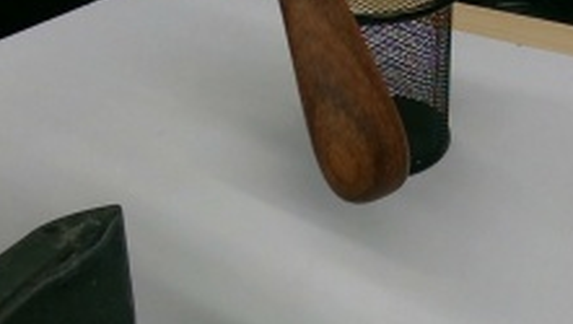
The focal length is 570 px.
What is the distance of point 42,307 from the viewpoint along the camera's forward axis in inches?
2.60

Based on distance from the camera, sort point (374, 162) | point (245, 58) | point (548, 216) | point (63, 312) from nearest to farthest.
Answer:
point (63, 312) < point (374, 162) < point (548, 216) < point (245, 58)

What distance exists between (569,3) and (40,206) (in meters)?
1.640

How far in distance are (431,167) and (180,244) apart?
14.4 centimetres

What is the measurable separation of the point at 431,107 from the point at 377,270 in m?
0.096

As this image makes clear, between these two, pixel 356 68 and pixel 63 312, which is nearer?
pixel 63 312

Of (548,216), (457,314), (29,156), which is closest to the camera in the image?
(457,314)

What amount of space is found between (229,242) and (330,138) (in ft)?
0.443

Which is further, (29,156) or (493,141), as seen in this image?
(29,156)

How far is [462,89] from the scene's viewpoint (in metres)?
0.379

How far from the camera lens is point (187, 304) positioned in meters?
0.263

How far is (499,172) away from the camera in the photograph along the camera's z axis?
304 millimetres

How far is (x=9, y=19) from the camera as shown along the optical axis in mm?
937

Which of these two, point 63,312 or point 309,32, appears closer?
point 63,312

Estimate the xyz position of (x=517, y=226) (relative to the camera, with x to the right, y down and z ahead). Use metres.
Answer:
(0.115, 0.032, 0.269)

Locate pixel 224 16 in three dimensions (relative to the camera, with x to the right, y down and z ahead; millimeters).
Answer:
(-54, -131, 529)

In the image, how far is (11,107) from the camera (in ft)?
1.435

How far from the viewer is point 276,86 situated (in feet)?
1.359

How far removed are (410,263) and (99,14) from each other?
1.395ft

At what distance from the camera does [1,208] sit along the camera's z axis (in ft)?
1.117

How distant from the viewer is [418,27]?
0.871 feet

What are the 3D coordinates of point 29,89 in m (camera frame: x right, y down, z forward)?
(-0.193, -0.054, 0.457)

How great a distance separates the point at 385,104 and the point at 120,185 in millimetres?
214
